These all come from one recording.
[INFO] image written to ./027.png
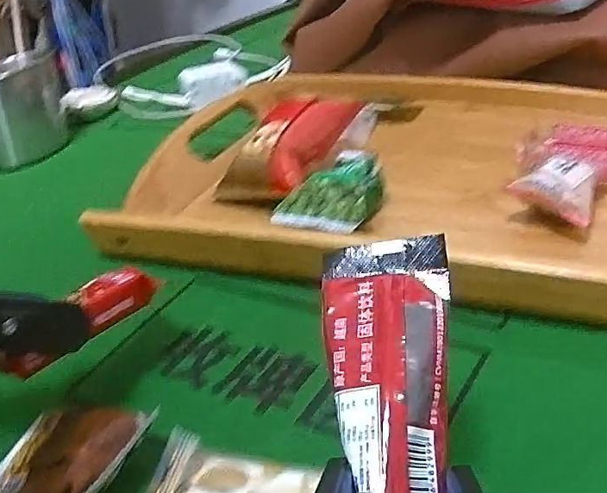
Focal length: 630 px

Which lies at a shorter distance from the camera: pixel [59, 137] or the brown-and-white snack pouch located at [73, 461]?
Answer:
brown-and-white snack pouch located at [73, 461]
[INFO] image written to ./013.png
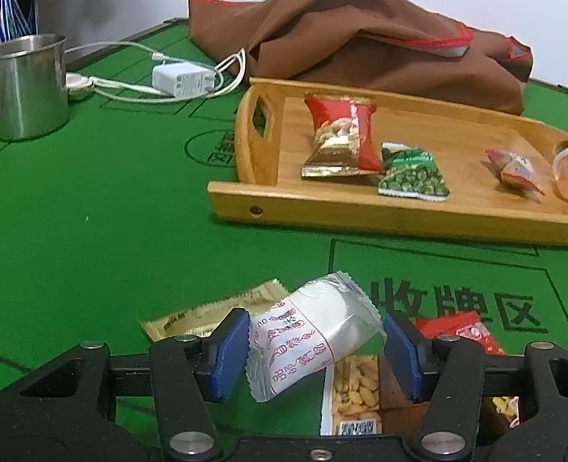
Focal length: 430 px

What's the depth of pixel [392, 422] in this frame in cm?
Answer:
15.5
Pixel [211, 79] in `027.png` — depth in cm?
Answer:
57.0
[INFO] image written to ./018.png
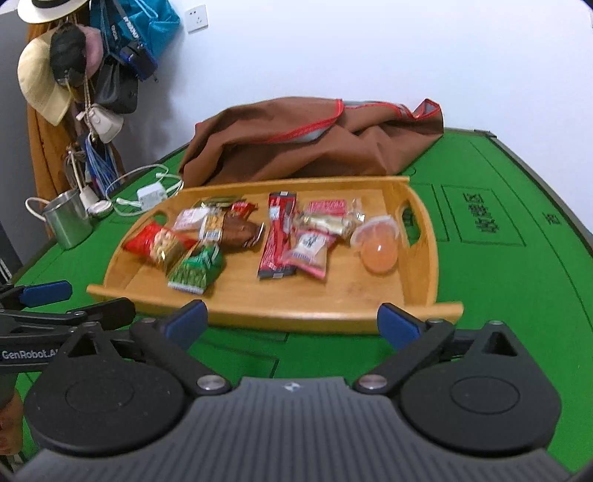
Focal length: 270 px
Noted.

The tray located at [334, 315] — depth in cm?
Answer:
19.3
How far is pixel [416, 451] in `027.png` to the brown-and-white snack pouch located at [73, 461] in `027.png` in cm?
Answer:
14.7
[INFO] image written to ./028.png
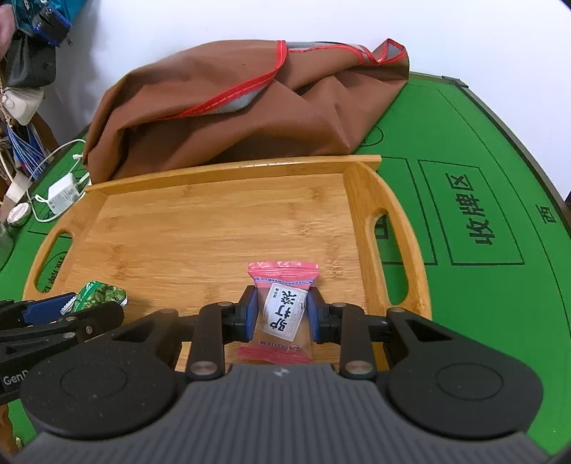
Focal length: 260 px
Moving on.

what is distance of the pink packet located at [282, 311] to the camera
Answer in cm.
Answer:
13.7
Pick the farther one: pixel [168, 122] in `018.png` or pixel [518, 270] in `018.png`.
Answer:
pixel [168, 122] in `018.png`
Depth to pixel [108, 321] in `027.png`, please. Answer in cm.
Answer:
24.6
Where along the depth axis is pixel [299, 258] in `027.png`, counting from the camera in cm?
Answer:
30.2
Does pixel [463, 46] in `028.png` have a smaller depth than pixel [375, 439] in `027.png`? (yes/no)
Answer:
No
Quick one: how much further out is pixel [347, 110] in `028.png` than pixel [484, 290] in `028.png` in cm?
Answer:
11.3
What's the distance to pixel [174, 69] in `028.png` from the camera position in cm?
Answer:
26.1
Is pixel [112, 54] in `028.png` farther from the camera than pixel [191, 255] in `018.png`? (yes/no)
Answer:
Yes
